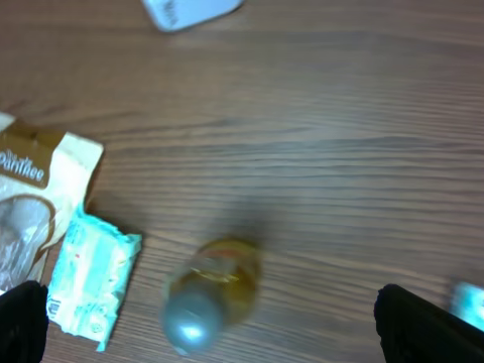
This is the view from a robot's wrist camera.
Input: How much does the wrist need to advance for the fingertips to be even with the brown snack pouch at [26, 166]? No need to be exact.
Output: 24 cm.
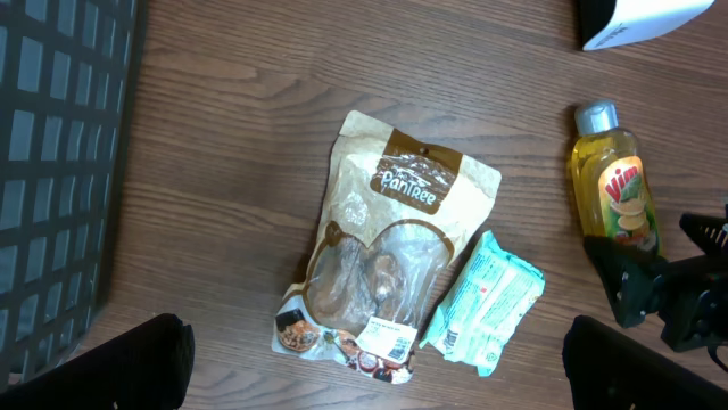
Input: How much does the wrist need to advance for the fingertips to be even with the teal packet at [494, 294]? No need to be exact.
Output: 20 cm.
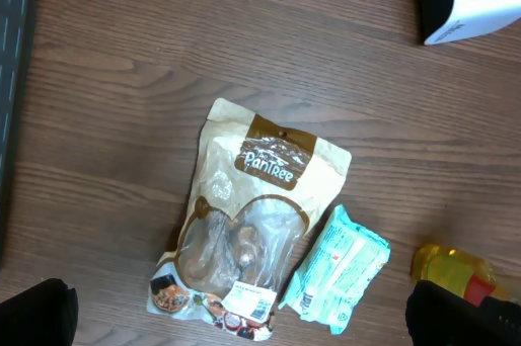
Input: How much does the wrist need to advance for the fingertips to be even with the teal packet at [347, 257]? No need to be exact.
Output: 20 cm.
